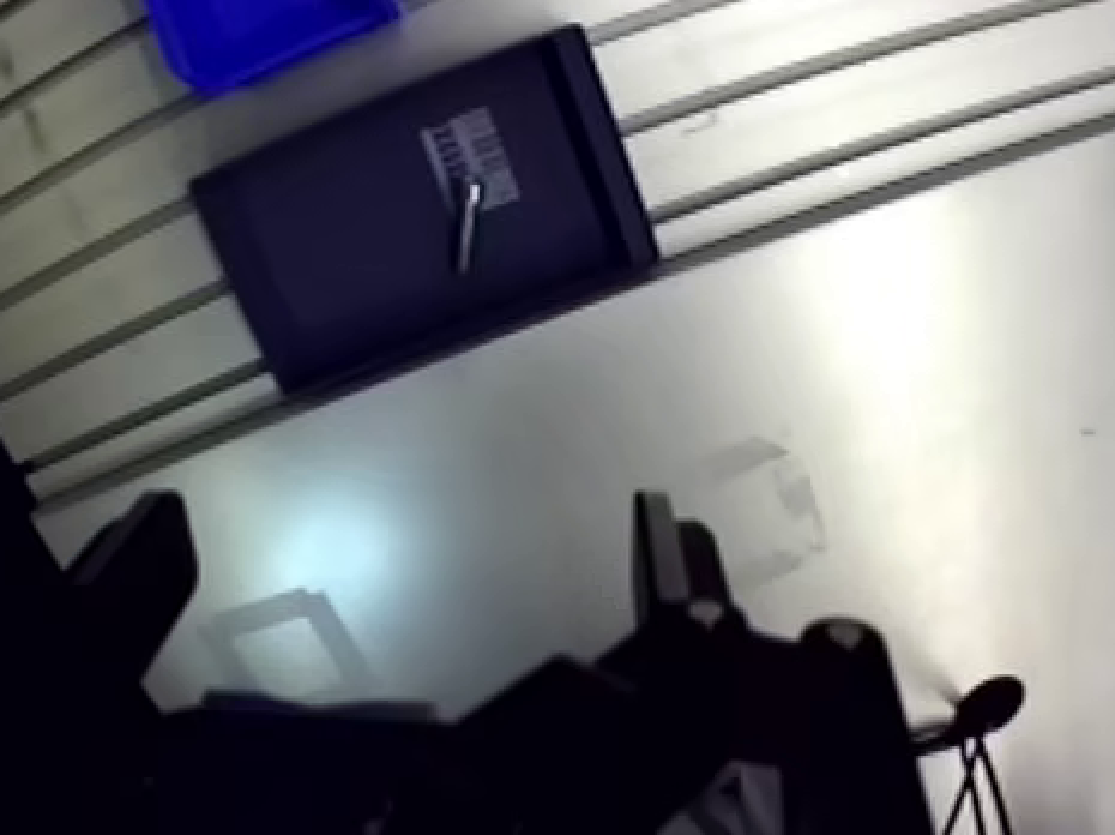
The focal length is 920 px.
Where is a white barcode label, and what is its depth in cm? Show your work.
Pixel: (466, 149)
Opposite edges: (453, 119), (487, 209)
Span in the image = sqrt((487 - 453)^2 + (209 - 119)^2) = 96 px
Actual span ≈ 4.9 cm
Depth = focal length * actual span / span in the image = 920 * 4.9 / 96 = 47.0 cm
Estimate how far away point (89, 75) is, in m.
0.421
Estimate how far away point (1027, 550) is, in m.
0.560
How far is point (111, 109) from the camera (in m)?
0.430
